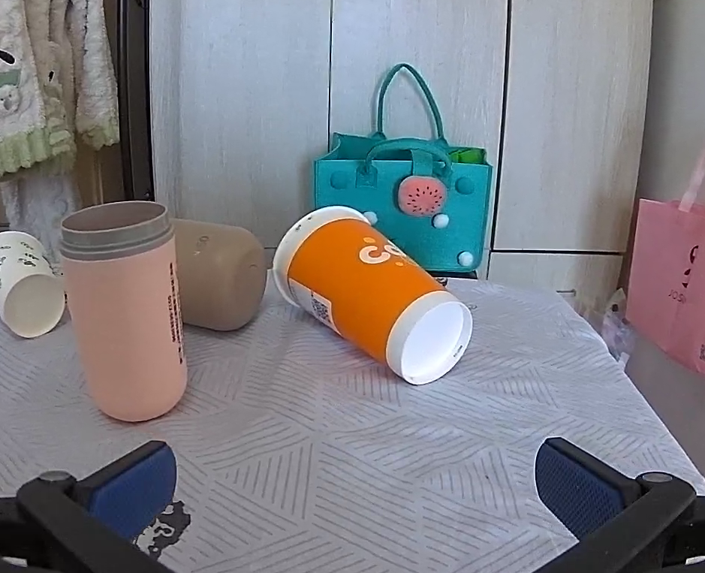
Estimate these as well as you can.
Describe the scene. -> Several cups and containers are on a table covered with a grey patterned cloth, some upright and some lying on their sides. A teal bag with a watermelon-like decoration is behind them in front of pale cabinet doors, with fluffy clothing on the left and a pink bag on the right. Two dark gripper fingers with blue pads reach in from the bottom corners.
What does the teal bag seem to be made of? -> Felt
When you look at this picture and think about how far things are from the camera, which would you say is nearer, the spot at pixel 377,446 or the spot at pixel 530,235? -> spot at pixel 377,446
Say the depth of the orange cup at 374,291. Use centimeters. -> 35.0
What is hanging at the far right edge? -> A pink bag
